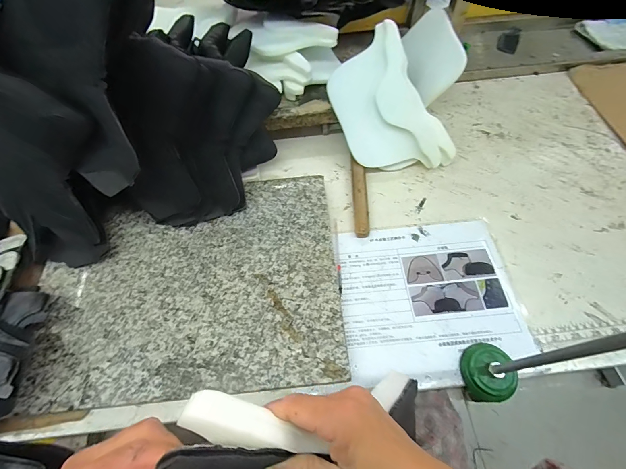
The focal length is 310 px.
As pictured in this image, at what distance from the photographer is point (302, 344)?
0.362 metres

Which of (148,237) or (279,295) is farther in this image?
(148,237)

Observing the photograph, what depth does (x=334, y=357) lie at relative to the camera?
355 mm

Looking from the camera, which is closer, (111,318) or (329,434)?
(329,434)

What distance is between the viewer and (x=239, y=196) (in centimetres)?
43.8

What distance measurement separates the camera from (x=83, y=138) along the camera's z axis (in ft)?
1.047

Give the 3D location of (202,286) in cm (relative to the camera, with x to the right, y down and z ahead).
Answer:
(-14.4, 6.8, 40.1)

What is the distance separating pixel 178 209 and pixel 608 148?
0.701 metres

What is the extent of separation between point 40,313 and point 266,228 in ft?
0.933

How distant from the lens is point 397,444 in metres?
0.187

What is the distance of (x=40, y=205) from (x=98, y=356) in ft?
0.690

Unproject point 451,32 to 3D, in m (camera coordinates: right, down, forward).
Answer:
(0.229, -0.335, 0.510)

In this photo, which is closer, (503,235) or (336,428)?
(336,428)

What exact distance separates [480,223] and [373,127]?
218 mm

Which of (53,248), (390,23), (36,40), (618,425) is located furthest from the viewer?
(618,425)

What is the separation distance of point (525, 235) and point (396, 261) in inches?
7.67

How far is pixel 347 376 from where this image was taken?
345 mm

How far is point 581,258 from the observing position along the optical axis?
42.5 cm

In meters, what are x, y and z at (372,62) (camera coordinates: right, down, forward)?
(0.090, -0.263, 0.470)

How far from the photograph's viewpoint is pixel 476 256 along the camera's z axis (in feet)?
1.422

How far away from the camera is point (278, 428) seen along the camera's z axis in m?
0.203

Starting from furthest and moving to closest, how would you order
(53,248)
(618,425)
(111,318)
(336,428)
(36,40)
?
(618,425)
(53,248)
(111,318)
(36,40)
(336,428)

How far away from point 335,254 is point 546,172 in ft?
1.238
